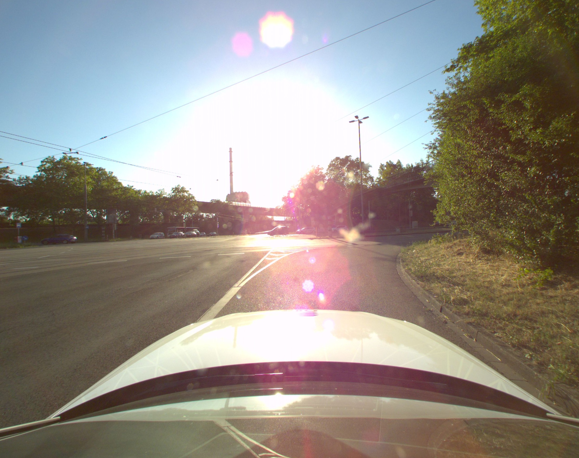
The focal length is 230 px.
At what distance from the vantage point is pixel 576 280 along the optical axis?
3.78 metres

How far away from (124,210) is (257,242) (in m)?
51.8

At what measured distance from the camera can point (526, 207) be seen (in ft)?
15.0

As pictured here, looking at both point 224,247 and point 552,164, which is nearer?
point 552,164

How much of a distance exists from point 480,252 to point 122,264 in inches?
559

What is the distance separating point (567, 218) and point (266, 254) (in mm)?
11106

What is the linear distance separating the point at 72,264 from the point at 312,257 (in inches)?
454

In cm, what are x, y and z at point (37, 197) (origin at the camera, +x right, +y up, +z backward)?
(-5189, 645, -4843)

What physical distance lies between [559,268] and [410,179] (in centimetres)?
2352

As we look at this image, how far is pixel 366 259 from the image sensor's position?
10055mm

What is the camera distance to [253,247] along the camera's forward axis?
17487mm

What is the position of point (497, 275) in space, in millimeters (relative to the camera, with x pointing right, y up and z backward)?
(4708, -1027, -5058)

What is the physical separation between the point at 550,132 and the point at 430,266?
148 inches

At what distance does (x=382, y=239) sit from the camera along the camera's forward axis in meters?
22.1

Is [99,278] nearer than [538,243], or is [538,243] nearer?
[538,243]

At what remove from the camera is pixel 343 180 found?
66.4m

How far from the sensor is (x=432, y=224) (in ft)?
31.0

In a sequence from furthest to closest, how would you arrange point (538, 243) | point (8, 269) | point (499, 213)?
point (8, 269) → point (499, 213) → point (538, 243)

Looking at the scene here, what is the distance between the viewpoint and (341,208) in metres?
58.5

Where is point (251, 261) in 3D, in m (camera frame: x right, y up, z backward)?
(-1.69, -1.45, -10.52)

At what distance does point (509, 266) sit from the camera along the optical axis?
207 inches

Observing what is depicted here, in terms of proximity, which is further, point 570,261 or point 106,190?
point 106,190

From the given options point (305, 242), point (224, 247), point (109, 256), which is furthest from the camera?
point (305, 242)
